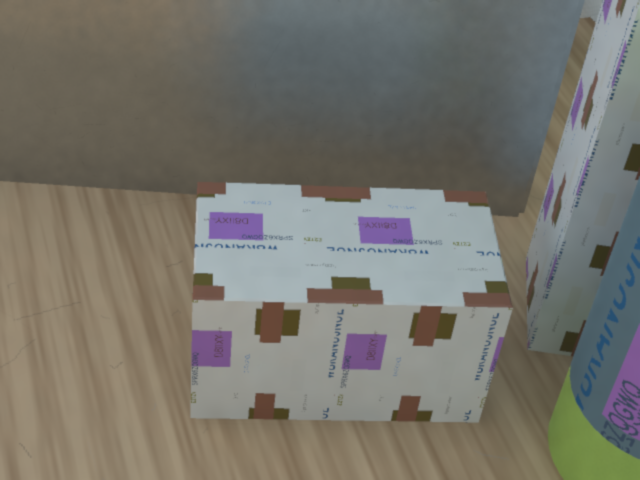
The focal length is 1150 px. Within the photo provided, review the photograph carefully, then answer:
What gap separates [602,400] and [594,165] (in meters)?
0.091

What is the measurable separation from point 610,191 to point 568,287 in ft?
0.184

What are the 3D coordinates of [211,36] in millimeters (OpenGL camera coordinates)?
(-49, 92, -517)

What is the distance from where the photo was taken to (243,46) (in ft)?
1.709

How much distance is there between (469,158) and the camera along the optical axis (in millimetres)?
566

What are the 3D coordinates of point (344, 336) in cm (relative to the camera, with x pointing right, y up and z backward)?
(1.0, -3.8, -44.9)

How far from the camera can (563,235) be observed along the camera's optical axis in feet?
1.570

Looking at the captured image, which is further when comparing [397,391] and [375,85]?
[375,85]

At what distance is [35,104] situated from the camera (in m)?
0.544

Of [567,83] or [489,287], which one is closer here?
[489,287]

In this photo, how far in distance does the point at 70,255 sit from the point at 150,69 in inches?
3.78

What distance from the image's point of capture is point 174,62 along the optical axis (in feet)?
1.730

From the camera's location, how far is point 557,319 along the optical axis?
20.07 inches

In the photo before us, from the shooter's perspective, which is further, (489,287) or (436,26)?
(436,26)

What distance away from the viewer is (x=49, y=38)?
0.519 meters

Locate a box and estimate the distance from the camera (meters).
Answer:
(344, 303), 0.436 meters

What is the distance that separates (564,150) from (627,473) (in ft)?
0.472

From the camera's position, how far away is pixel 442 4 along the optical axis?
50.5 cm
